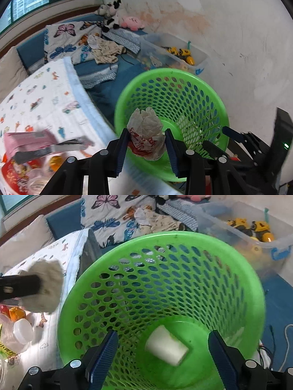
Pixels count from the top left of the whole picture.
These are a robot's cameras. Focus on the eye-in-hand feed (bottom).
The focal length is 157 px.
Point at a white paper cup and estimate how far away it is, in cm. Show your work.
Position in the image: (167, 347)
Edges: (158, 358), (174, 336)
Span in the image = sqrt((174 - 158)**2 + (358 - 336)**2) = 27 px
Actual span ~ 5.7 cm
Depth = focal length * actual span / span in the image = 157 * 5.7 / 27 = 33.1 cm
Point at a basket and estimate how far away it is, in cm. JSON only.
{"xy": [161, 237], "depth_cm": 26.4}
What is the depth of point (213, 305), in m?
0.295
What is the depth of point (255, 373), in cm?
6.2
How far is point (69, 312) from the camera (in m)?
0.198
